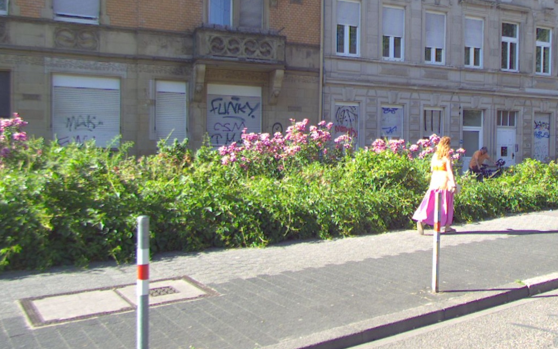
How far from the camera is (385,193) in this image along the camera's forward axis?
395 inches

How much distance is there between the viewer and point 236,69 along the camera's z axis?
58.8 ft

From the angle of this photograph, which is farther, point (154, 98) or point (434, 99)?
point (434, 99)

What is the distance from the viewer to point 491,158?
1770 cm

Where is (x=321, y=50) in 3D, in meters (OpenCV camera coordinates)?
(1.50, -4.15, 18.55)

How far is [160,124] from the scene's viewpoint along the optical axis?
17.6m

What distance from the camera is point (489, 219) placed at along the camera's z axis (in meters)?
10.5

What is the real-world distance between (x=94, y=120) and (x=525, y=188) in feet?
41.5

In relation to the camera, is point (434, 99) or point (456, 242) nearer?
point (456, 242)

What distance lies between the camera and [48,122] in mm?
16762

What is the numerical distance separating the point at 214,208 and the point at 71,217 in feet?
6.10

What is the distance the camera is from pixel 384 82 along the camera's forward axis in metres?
19.3

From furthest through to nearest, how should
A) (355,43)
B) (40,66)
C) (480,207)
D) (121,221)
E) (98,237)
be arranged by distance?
(355,43) → (40,66) → (480,207) → (121,221) → (98,237)

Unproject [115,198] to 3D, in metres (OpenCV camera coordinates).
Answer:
(-2.20, 0.30, 7.85)

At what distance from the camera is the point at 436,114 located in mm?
20366

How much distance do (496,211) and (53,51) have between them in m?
13.1

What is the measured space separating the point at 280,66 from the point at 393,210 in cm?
887

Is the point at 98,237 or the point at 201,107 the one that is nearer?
the point at 98,237

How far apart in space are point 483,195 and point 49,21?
42.9 ft

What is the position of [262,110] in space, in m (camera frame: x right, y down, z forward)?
(-0.52, -2.09, 18.39)

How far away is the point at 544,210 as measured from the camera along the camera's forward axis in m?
11.8

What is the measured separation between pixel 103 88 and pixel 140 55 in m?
1.48

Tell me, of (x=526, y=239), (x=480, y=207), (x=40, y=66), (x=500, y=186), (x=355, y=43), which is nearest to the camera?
(x=526, y=239)
